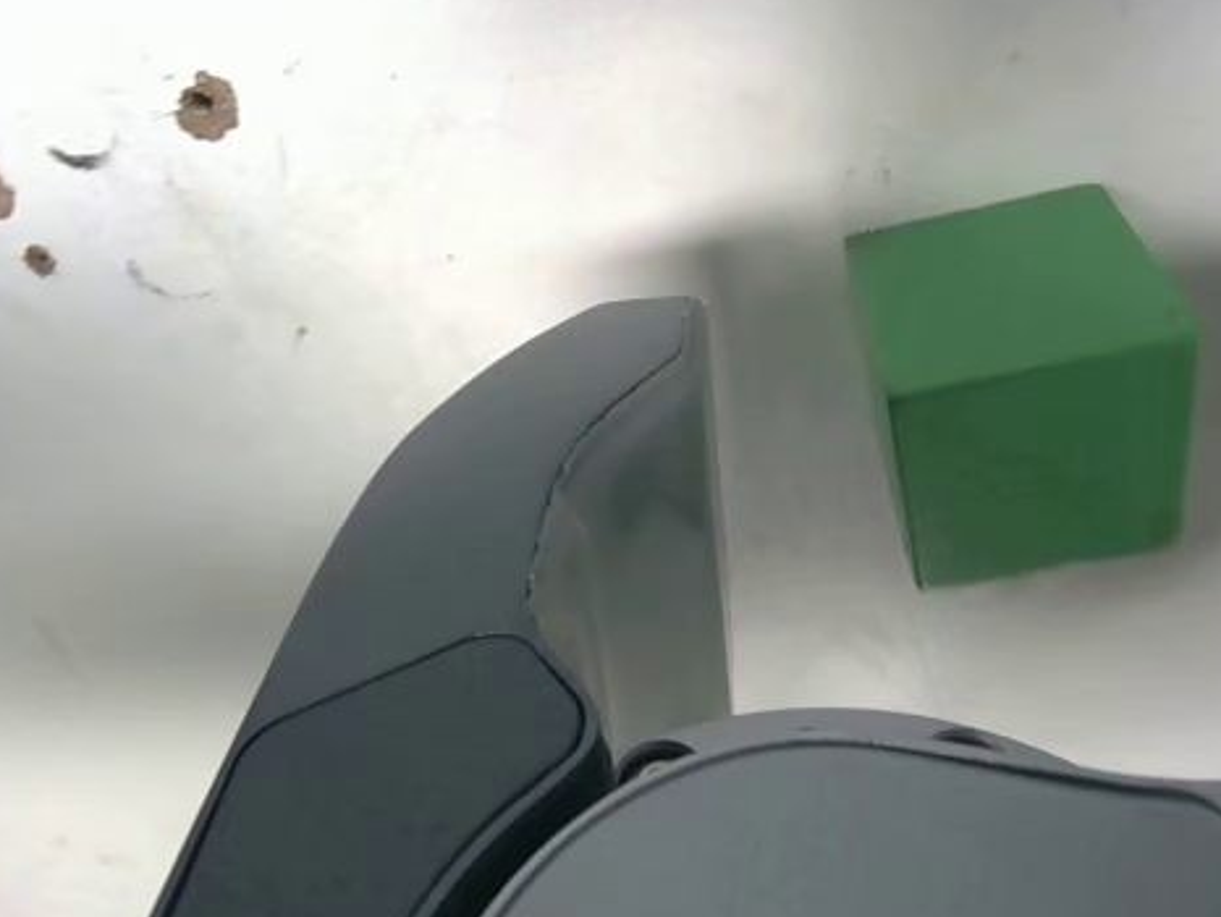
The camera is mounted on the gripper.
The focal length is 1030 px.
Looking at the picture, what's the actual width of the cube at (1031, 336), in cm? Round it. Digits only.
4

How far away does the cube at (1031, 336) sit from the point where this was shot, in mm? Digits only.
130

